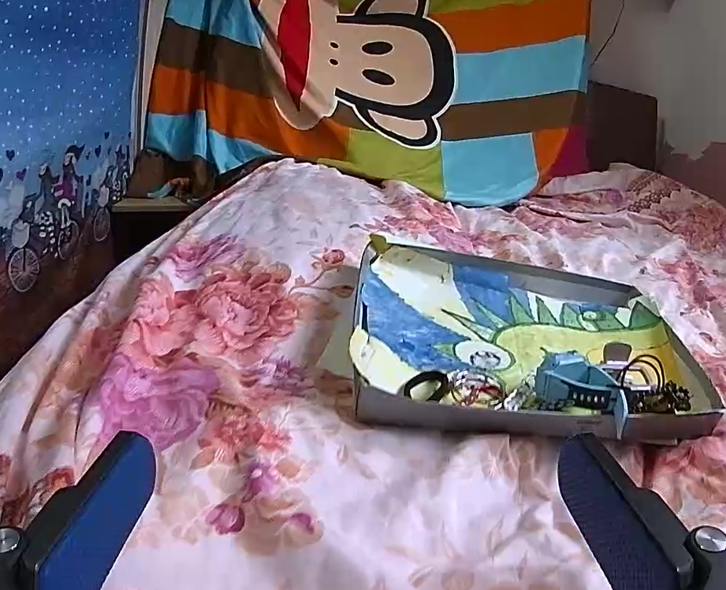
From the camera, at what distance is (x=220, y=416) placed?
0.307m

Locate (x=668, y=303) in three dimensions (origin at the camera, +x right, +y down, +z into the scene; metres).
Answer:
(0.482, 0.012, 0.656)

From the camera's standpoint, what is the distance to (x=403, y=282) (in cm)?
52.5

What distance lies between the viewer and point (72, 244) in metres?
0.979

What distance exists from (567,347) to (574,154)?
1247mm

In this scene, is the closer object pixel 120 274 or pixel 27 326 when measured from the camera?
pixel 120 274

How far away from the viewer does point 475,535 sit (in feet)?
0.877

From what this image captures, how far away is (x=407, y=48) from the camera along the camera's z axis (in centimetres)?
152.4

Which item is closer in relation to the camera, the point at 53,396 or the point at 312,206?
the point at 53,396

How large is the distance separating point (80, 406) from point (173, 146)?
4.044 feet

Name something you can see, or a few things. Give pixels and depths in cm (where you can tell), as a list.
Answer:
- black ring (422,386)
- blue watch (575,376): 37.9 cm
- bed (286,508): 24.7 cm
- shallow grey tray (489,423): 34.3 cm
- striped monkey blanket (382,47): 152.2 cm

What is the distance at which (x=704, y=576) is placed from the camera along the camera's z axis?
0.175 ft

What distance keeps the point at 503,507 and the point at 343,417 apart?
13.1cm

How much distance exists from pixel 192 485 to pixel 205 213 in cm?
56.8

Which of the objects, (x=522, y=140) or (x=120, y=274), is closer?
(x=120, y=274)

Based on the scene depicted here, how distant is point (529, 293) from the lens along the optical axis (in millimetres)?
544

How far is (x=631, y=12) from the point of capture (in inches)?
63.74

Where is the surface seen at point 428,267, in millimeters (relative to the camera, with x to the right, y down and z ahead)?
(74, -31, 548)
